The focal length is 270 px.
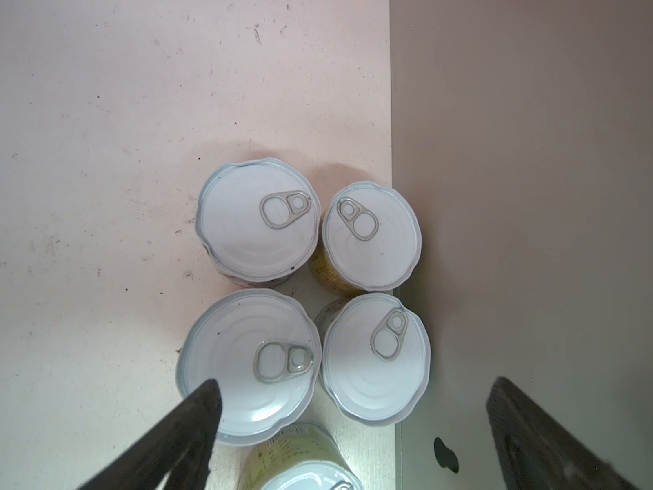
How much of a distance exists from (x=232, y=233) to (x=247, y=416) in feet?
0.31

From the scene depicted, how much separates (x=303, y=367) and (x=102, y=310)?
0.14 metres

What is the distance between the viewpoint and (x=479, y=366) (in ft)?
0.52

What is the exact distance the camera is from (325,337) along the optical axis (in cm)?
17.0

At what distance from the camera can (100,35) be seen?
237mm

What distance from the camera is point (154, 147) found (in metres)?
0.23

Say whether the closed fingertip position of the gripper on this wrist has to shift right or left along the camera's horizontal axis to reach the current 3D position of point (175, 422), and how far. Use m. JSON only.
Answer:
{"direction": "left", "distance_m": 0.050}

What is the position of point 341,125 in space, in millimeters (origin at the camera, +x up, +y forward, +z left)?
(112, 275, -16)

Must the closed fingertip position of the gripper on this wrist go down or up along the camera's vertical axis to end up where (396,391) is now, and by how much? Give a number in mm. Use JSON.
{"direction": "down", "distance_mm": 38}

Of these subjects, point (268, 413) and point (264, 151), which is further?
point (264, 151)

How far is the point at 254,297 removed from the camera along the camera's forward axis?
0.534ft

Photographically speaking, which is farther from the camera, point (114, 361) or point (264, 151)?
point (264, 151)

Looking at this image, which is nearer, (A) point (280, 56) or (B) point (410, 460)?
(B) point (410, 460)

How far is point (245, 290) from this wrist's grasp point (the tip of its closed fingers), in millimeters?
90

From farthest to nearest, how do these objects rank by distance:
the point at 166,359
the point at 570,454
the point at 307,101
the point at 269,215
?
the point at 307,101, the point at 166,359, the point at 269,215, the point at 570,454

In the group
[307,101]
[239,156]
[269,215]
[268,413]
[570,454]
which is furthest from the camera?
[307,101]

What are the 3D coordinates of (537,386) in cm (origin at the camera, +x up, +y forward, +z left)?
(-6.4, 12.3, -10.2)

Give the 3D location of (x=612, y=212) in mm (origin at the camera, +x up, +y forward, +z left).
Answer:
(12, 98, -114)

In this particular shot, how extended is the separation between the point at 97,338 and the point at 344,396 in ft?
0.54

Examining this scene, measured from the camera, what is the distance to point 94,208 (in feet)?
0.69

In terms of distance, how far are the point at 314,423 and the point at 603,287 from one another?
19.9cm

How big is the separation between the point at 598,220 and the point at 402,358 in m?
0.12

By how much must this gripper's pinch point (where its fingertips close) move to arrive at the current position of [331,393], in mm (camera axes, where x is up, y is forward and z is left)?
(-33, 70, 5)

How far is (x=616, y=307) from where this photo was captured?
95 mm

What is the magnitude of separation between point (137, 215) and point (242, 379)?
0.464 feet

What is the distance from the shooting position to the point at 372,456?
0.22 meters

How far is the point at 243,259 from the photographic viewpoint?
6.63 inches
